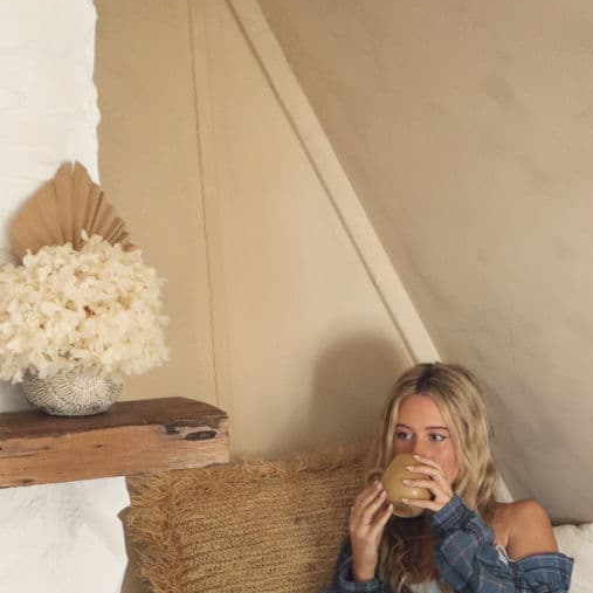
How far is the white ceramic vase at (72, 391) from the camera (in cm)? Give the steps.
Opposite edges: (20, 390), (122, 390)
Actual size ≈ 13.3 cm
Apparent size = 122 − 20 = 102 px
Focal length ≈ 1670 px
Depth = focal length × actual size ÷ apparent size = 1670 × 13.3 ÷ 102 = 217.8 cm
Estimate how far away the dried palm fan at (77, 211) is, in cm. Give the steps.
Opposite edges: (7, 236), (130, 237)
Actual size ≈ 16.7 cm
Apparent size = √((130 − 7)² + (237 − 236)²) = 123 px
Depth = focal length × actual size ÷ apparent size = 1670 × 16.7 ÷ 123 = 226.7 cm
